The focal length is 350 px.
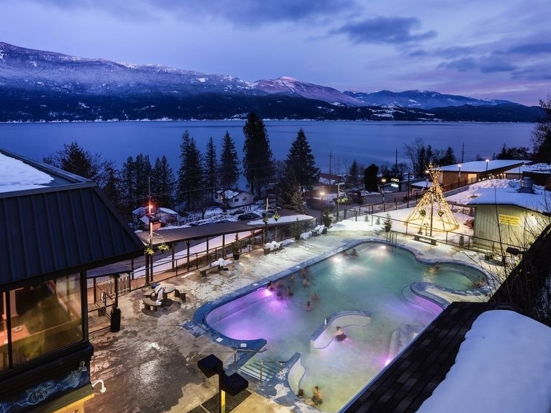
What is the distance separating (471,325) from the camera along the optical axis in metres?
6.25

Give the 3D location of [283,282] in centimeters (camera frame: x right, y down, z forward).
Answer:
(37, 354, 1648)

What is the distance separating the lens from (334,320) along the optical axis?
1428cm

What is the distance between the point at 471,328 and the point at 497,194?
58.7 ft

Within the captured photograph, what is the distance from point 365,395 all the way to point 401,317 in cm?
1097

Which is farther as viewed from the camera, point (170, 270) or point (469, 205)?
point (469, 205)

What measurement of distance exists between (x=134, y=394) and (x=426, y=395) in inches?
270

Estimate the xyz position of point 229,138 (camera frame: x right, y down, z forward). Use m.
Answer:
(-8.61, -12.62, 64.68)

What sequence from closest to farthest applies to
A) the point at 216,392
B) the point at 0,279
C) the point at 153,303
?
the point at 0,279
the point at 216,392
the point at 153,303

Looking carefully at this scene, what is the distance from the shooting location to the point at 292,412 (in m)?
7.94

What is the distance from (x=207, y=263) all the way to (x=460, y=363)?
1394 centimetres

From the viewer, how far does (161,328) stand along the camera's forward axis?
452 inches

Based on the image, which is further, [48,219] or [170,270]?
[170,270]

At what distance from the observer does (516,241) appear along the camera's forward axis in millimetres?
19868

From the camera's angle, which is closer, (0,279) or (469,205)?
(0,279)

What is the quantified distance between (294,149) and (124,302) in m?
49.1

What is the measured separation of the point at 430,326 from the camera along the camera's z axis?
273 inches

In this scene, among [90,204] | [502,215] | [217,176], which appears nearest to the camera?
[90,204]

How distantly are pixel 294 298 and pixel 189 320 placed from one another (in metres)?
5.56

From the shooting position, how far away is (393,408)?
450cm

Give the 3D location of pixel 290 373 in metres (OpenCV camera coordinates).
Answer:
(0.45, 5.14, 10.83)

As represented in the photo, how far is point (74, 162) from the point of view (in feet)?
123

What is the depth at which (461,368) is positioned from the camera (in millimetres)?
4675
